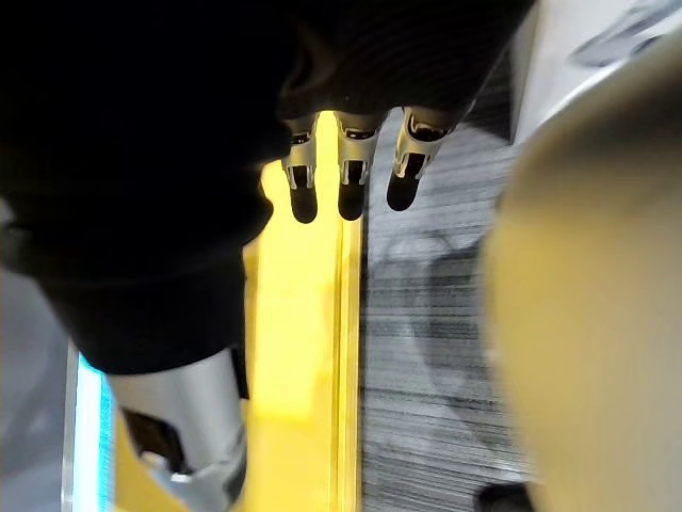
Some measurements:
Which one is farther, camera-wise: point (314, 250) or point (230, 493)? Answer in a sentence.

In terms of distance to the camera, between point (314, 250) and point (230, 493) the larger belongs to point (314, 250).

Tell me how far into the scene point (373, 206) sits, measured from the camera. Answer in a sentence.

In camera coordinates, point (373, 206) has a depth of 63.9cm.

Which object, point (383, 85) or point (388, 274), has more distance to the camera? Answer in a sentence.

Of the two, point (383, 85) and point (388, 274), the farther is point (388, 274).

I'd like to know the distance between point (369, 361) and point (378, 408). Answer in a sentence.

The 3D distance between point (369, 361) and point (378, 408) comes to 8.6cm.

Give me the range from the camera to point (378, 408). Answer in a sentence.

Measured from the camera, point (378, 408) is 59.8cm away.

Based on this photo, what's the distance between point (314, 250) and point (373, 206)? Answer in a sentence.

As the crow flies, point (314, 250) to point (373, 206) is 23.2cm.

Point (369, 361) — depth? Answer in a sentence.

Point (369, 361) is at a depth of 62.0cm.

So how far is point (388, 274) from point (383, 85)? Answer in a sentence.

The actual distance between point (388, 274) and point (383, 85) is close to 55.9cm.

